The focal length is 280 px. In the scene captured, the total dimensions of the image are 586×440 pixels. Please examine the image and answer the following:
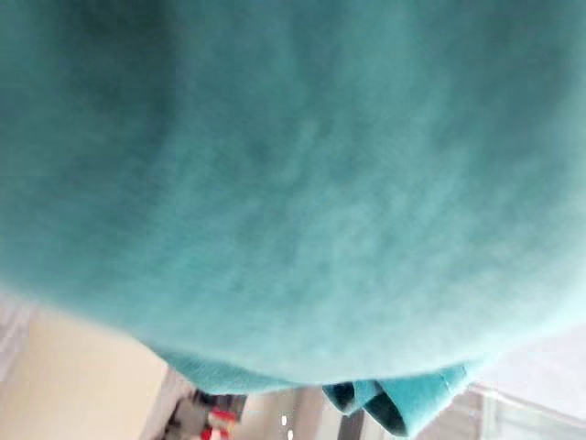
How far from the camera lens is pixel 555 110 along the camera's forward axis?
53 mm

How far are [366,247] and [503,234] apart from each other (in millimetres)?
31

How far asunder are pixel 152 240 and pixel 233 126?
0.091 ft

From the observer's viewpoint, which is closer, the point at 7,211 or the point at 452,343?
the point at 7,211

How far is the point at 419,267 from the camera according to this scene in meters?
0.07

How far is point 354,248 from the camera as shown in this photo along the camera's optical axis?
6.6 cm

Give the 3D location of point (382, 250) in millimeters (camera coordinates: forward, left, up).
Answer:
(66, -20, -5)

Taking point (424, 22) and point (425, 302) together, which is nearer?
point (424, 22)

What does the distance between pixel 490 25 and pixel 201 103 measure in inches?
2.15

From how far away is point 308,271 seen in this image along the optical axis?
0.07 metres

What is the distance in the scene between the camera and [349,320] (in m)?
0.07

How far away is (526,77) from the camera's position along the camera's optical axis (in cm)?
5.2

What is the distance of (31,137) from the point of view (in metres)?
0.05

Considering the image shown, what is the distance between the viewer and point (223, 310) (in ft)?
0.22

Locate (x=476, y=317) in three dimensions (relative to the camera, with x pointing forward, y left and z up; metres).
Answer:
(0.077, -0.049, -0.025)

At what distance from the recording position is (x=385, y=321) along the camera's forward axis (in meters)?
0.07

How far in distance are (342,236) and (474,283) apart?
0.04 metres

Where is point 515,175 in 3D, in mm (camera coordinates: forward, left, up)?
(60, -46, 11)

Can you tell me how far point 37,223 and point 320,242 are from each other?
0.06 meters

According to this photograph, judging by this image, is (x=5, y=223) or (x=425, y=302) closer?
(x=5, y=223)
